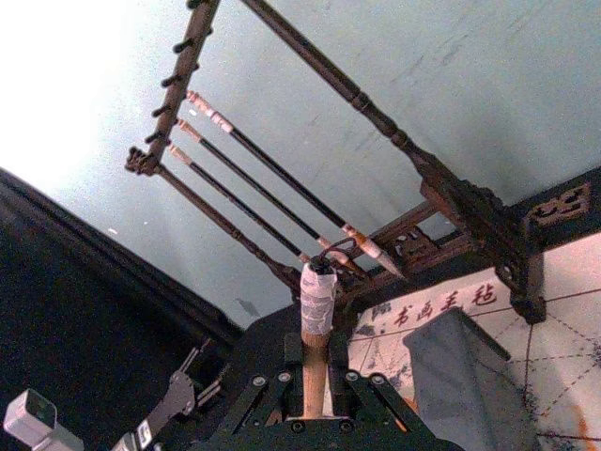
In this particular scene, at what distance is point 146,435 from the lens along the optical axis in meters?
0.440

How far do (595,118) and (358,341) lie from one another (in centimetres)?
33.1

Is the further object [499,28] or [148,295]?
[148,295]

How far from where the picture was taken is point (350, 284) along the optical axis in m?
0.424

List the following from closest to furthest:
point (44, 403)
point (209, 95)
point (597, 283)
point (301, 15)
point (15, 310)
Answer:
point (597, 283) → point (301, 15) → point (44, 403) → point (209, 95) → point (15, 310)

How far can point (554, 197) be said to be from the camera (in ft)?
1.118

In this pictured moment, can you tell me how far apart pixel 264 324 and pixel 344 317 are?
0.450 meters

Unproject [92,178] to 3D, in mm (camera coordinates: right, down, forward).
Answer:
(-451, -105, 806)

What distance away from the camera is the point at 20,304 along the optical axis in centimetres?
89.1

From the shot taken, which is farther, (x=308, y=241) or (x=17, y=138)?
(x=17, y=138)

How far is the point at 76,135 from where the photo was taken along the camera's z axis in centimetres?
71.0

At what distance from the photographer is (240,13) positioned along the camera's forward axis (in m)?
0.384

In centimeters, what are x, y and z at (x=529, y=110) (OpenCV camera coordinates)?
(20.4, -10.2, 32.4)

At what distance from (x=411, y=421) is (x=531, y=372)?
7.14 inches

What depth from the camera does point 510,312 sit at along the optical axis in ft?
0.966

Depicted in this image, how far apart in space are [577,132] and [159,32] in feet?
1.519

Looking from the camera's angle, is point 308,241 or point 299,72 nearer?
point 299,72

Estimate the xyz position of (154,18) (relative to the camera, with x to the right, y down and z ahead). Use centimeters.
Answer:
(-17.3, -25.0, 44.1)

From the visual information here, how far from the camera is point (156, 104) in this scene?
0.553 metres

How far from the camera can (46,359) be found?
0.880 m

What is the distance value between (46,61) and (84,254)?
53.4cm

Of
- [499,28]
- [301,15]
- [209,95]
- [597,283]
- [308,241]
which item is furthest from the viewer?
[308,241]

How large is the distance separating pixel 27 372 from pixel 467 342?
100.8 centimetres
